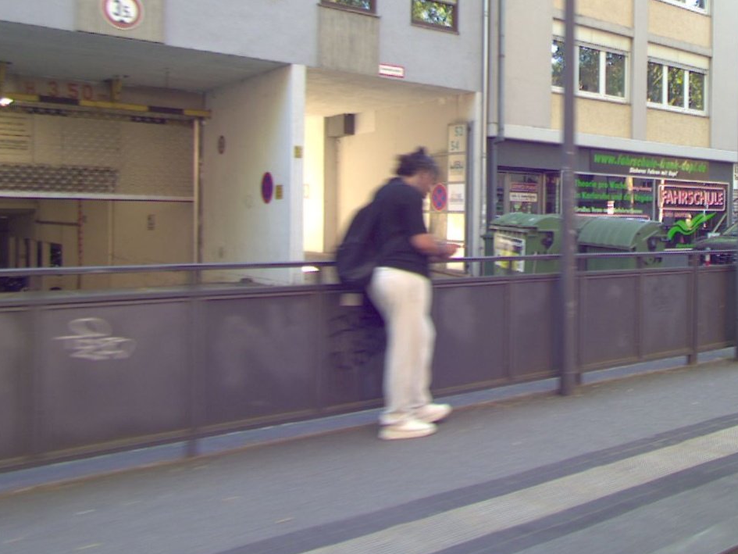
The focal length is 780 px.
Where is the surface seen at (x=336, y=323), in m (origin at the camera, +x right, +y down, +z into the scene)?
(-0.17, 0.25, 4.53)

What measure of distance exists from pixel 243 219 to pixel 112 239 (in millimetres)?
10086

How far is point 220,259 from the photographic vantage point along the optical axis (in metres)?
4.14

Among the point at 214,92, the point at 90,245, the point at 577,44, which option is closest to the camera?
the point at 577,44

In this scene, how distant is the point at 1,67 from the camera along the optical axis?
15.9 metres

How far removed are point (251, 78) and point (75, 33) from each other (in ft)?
12.0

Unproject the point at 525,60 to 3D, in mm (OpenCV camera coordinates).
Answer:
(3461, -4611, 16663)

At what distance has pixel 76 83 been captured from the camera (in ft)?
54.8

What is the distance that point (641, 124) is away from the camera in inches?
741

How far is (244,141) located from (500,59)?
5.52 meters

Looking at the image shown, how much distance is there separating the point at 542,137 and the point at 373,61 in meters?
4.49

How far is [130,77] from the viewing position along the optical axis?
1671 centimetres

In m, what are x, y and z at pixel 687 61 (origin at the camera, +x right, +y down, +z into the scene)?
(8.71, -5.68, 19.91)

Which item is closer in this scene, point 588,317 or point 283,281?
point 283,281

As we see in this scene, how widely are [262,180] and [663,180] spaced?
45.1 ft

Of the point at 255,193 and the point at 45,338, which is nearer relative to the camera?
the point at 45,338

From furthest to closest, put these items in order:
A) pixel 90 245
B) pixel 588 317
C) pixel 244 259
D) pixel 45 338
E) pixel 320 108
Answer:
pixel 90 245 → pixel 320 108 → pixel 588 317 → pixel 244 259 → pixel 45 338

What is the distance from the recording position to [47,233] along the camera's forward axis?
110 feet

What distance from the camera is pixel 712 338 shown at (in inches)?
257

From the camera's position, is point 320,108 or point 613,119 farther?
point 320,108

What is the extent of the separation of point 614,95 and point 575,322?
14.5 metres

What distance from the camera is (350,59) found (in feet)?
47.9

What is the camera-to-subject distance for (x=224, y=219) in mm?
17060
